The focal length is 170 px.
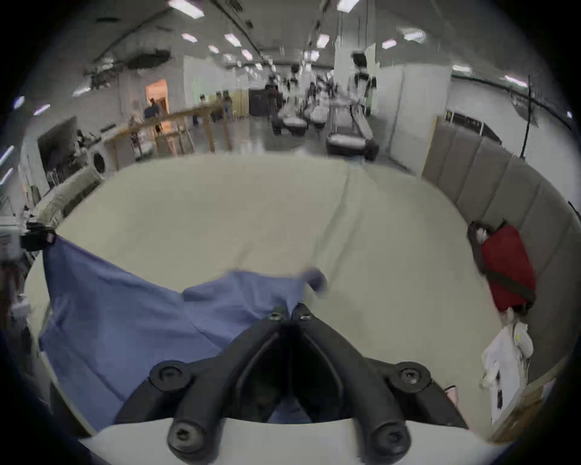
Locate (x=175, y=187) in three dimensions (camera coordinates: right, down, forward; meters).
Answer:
(-0.437, -0.172, 0.548)

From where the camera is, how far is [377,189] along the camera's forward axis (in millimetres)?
576

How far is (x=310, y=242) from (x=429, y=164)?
2.851 feet

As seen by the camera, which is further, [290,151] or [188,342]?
[290,151]

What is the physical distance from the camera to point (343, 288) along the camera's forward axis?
0.912 feet

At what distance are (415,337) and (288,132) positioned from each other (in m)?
3.70

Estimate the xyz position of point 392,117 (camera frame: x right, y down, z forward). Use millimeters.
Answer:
(1781, -2001, 2203)

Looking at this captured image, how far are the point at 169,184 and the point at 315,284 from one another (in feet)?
2.23

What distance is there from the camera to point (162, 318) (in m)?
0.17

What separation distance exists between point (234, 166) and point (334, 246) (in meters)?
0.58

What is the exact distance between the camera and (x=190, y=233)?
36.3cm

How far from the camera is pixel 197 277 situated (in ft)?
0.91

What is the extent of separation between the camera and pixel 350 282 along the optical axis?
28.8 cm

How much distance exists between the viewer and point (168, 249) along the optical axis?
0.32 meters

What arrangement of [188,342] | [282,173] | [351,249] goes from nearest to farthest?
[188,342] → [351,249] → [282,173]

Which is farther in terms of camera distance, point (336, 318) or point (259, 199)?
point (259, 199)

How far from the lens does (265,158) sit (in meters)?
0.79

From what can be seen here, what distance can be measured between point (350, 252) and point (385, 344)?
19.2 centimetres

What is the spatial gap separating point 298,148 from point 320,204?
2.62 m

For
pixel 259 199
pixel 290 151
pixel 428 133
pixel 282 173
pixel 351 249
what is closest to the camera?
pixel 351 249

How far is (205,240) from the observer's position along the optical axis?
0.35 metres

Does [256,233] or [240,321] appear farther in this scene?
[256,233]

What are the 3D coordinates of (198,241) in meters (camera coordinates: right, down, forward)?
(-0.203, 0.018, 0.345)
